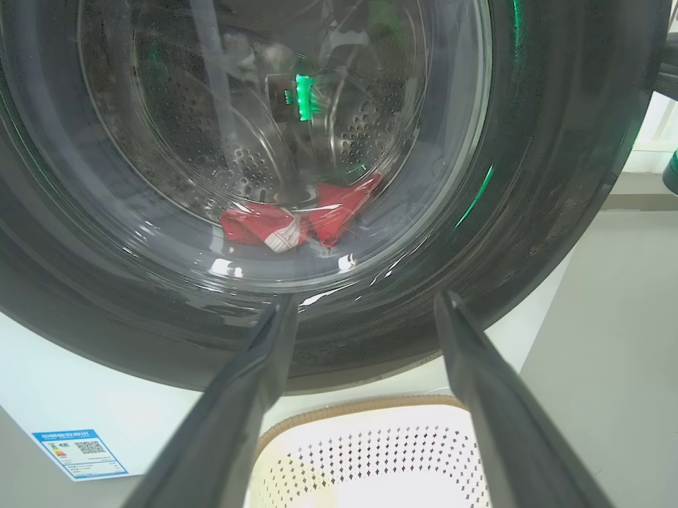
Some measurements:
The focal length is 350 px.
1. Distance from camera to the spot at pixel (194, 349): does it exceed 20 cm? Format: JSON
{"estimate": true}
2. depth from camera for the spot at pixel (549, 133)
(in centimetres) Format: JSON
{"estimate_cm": 21.8}
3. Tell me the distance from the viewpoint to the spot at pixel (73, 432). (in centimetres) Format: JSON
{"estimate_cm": 38.9}
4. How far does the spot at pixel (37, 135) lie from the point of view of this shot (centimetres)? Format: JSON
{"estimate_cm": 23.6}
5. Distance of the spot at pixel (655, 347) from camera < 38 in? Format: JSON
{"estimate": true}
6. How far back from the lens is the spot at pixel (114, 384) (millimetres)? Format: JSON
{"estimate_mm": 353}
